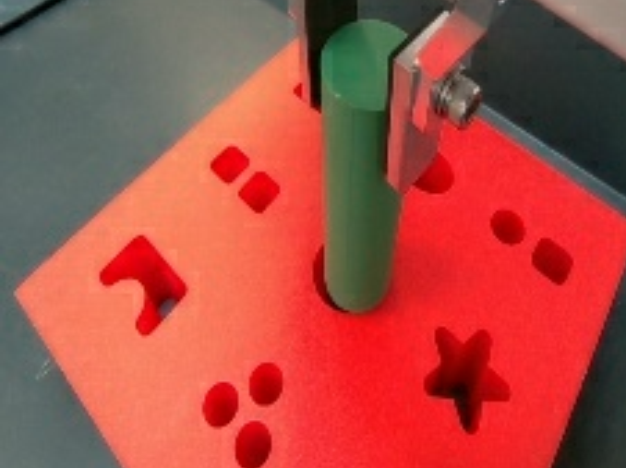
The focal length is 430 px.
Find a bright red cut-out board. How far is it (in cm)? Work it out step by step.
Pixel: (253, 416)
Opposite edges: (76, 235), (561, 432)
Span in the image = sqrt((561 - 76)**2 + (432 - 235)**2) = 523 px
Real span ~ 24.3 cm
Distance = focal length * real span / span in the image = 430 * 24.3 / 523 = 20.0 cm
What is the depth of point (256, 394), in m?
0.19
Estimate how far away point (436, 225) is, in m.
0.23
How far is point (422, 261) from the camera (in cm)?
22.0
